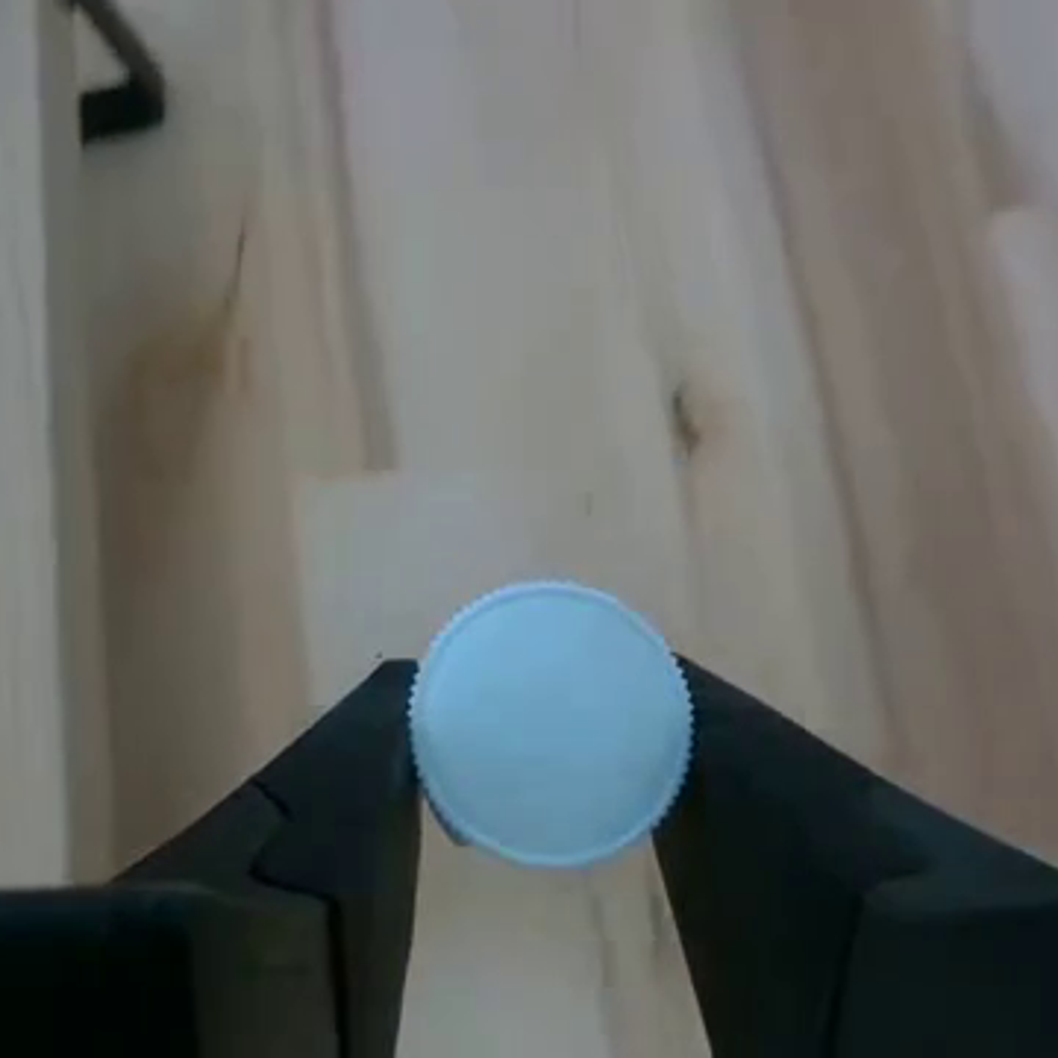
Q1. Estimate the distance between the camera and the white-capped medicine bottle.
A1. 8.9 centimetres

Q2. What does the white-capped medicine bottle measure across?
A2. 2.6 centimetres

